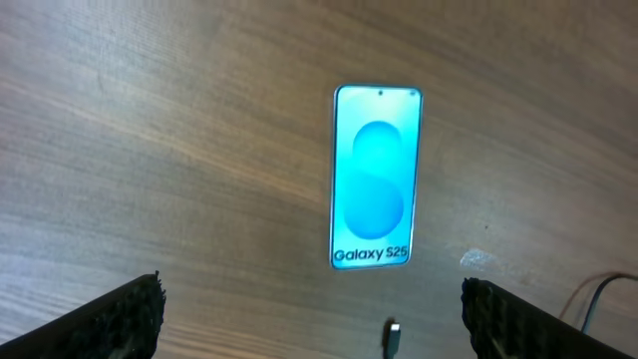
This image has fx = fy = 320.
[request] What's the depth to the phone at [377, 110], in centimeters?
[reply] 24.4 cm
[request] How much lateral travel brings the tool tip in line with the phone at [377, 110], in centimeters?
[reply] right: 4.4 cm
